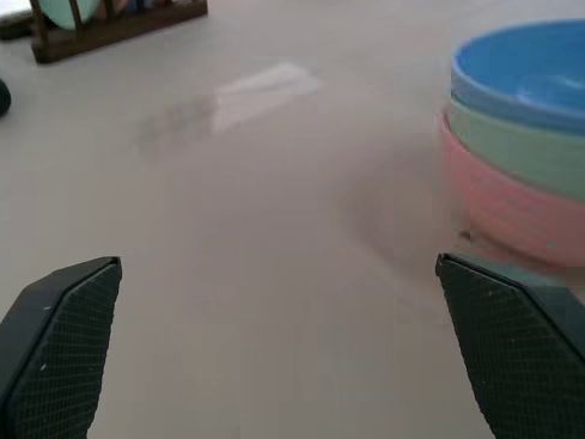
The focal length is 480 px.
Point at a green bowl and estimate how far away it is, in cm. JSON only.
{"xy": [577, 168], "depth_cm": 17.4}
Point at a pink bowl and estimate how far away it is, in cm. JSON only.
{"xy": [555, 229], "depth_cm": 18.8}
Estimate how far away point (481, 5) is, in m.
0.539
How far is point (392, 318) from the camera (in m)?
0.209
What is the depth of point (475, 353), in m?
0.089
